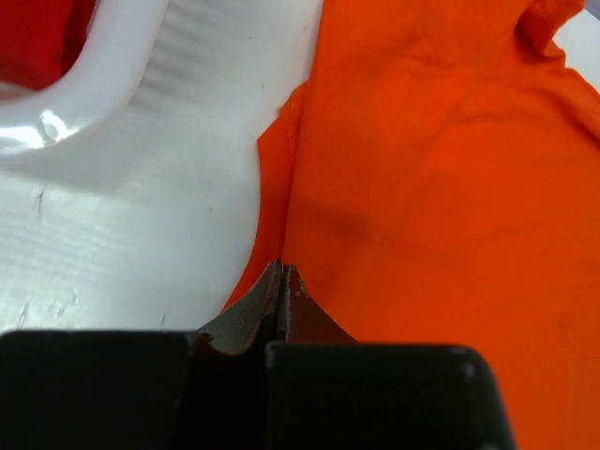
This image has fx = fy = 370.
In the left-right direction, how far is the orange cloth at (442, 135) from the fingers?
right by 0.104 m
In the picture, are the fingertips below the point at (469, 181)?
yes
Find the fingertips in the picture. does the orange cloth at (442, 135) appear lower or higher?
higher
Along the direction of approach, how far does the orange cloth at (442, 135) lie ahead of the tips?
0.130 m
